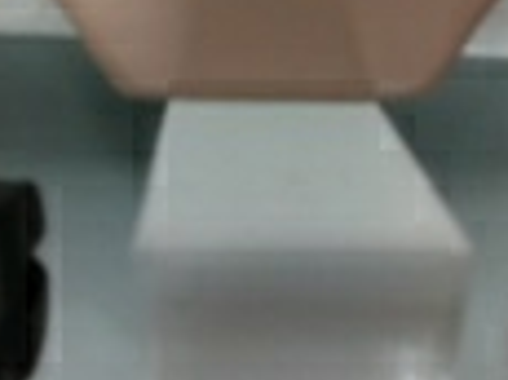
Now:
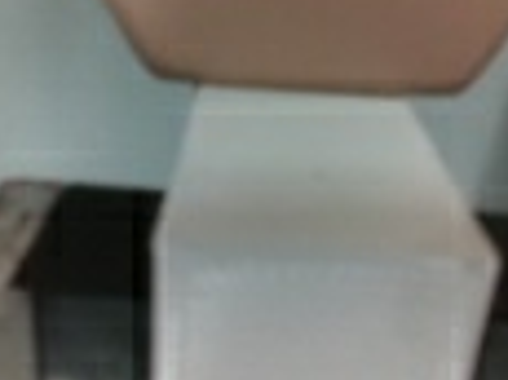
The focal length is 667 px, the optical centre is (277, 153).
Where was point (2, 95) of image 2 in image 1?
out of view
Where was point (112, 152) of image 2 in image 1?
out of view
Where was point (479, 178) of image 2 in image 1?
out of view
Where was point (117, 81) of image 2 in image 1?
out of view
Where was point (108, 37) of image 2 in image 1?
out of view
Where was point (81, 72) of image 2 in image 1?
out of view
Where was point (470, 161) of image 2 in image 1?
out of view
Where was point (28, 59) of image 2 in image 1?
out of view
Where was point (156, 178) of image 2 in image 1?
out of view
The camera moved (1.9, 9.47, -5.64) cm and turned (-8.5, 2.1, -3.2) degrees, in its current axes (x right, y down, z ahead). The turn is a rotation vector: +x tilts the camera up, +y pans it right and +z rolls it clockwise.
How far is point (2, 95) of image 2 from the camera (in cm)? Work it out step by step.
Match in image 1: out of view, so can't triangulate
Estimated depth ≈ 22.6 cm
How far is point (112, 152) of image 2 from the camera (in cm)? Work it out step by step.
Match in image 1: out of view, so can't triangulate
Estimated depth ≈ 24.0 cm
